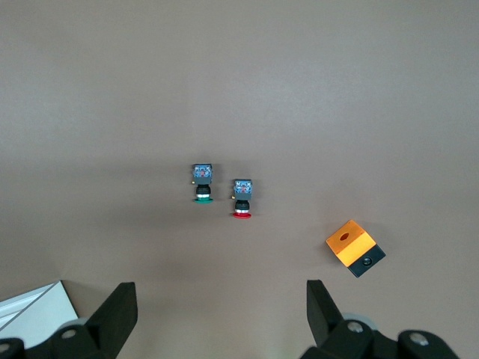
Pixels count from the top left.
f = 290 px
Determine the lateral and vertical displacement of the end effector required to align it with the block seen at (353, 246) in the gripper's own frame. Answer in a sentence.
The gripper should go 8.9in right and 4.2in down.
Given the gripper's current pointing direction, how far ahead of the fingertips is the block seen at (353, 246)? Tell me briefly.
Approximately 14.4in.
